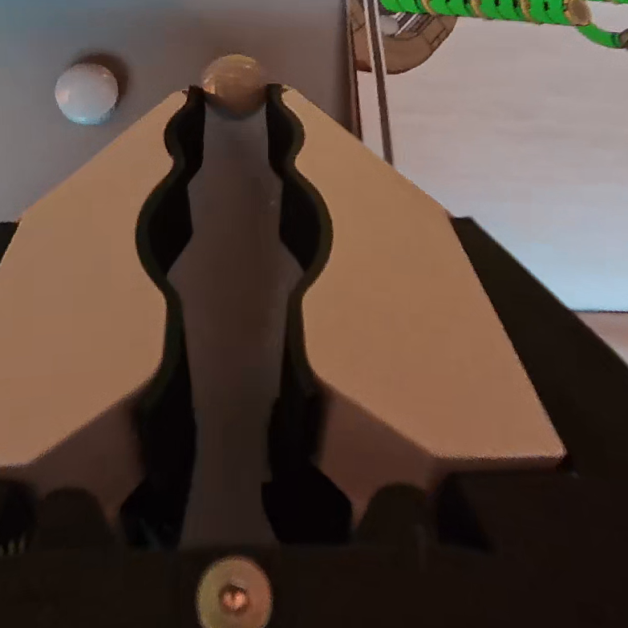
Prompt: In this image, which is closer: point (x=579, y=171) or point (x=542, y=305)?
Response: Point (x=542, y=305)

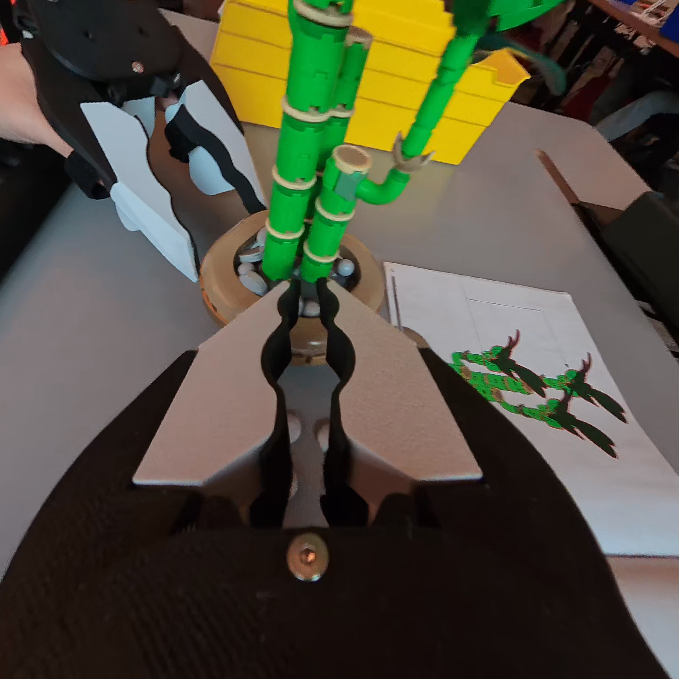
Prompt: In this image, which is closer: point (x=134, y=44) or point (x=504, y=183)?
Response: Point (x=134, y=44)

